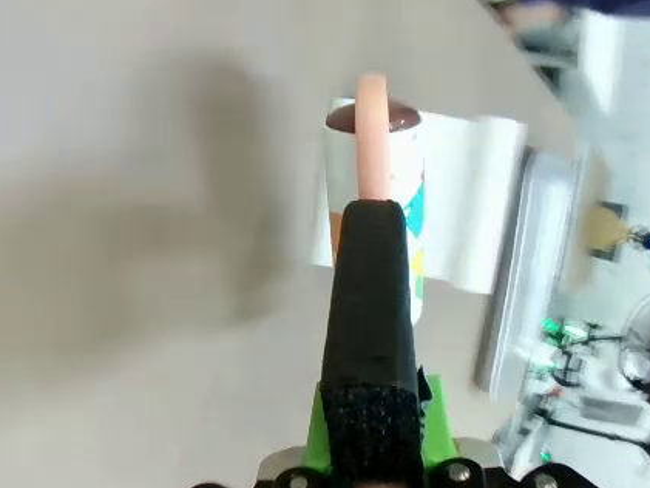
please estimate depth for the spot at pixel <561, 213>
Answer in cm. 95.0cm
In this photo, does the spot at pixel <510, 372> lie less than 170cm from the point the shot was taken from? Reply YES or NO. YES
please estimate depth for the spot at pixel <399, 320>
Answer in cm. 12.1cm
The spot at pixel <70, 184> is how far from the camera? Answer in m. 0.194m
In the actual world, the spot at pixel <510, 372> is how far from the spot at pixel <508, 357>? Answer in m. 0.026m
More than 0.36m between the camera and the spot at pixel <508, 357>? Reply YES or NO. YES
